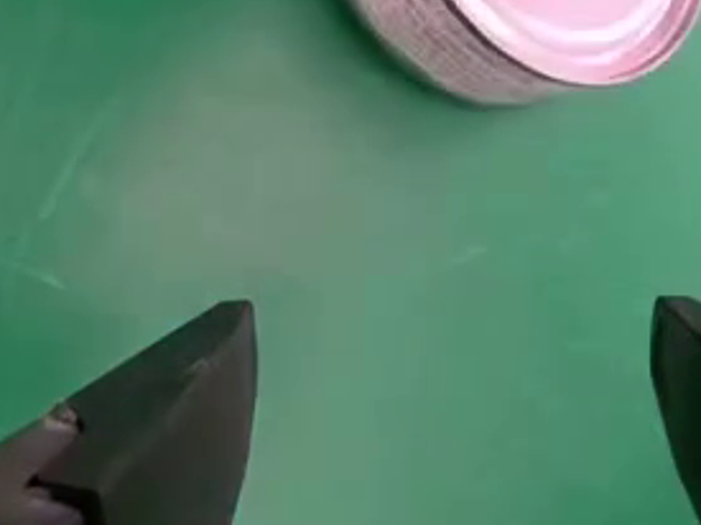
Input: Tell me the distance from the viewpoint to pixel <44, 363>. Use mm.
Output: approximately 154 millimetres
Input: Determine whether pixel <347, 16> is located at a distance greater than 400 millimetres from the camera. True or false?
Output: false
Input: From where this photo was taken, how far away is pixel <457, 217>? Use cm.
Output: approximately 19.1 centimetres
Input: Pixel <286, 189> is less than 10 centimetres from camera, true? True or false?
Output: false
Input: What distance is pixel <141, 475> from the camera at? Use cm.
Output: approximately 7.3 centimetres
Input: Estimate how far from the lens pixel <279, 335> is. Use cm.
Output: approximately 17.2 centimetres
